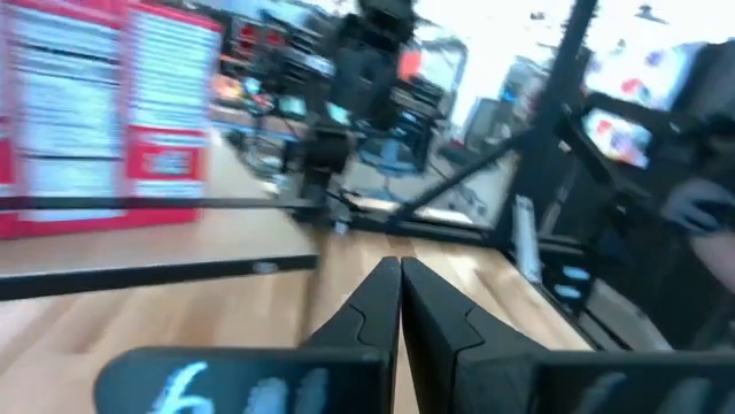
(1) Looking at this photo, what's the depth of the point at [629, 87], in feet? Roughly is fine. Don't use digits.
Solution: nine feet
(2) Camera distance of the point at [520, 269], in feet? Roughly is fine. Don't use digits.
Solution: two feet
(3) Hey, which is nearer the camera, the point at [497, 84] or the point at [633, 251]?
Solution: the point at [633, 251]
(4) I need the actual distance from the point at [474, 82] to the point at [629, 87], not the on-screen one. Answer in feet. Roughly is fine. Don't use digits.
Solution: five feet
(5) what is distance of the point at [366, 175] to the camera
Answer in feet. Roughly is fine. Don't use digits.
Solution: eleven feet
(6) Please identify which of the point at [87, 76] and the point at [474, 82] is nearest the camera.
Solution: the point at [87, 76]
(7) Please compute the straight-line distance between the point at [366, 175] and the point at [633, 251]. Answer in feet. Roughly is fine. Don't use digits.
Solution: nine feet
